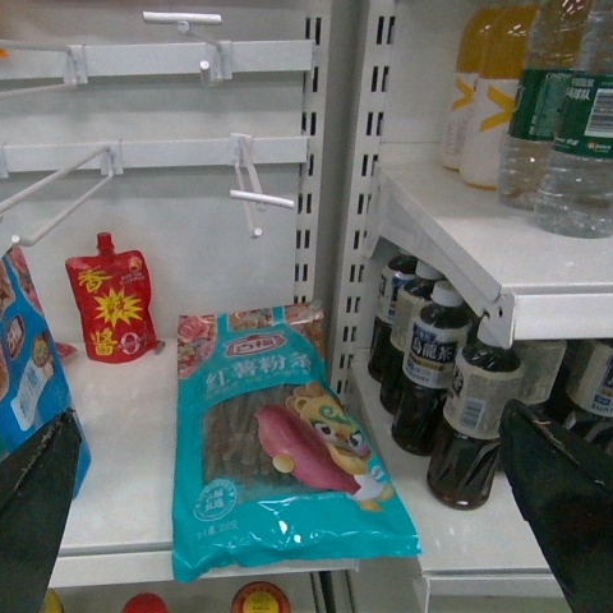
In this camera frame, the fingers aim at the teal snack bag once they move down.
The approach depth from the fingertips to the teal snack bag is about 28.1 centimetres.
